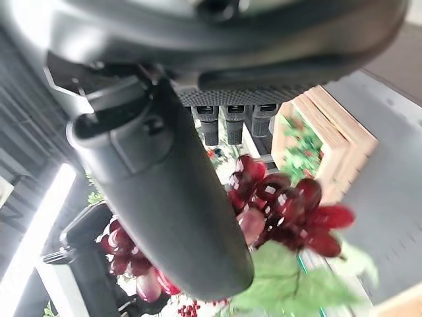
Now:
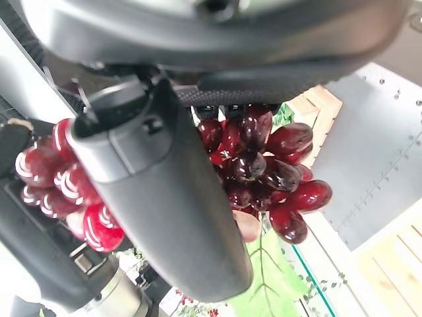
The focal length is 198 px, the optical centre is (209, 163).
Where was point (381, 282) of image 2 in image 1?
out of view
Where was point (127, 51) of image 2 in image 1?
on the gripper
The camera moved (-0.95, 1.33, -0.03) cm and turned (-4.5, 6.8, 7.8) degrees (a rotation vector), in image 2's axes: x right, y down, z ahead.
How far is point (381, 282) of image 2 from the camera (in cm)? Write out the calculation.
Match in image 1: out of view, so can't triangulate
Depth by eye ≈ 53.2 cm
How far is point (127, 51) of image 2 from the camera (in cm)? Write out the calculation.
Match in image 1: it moves with the camera, so can't triangulate
Depth by eye ≈ 4.5 cm
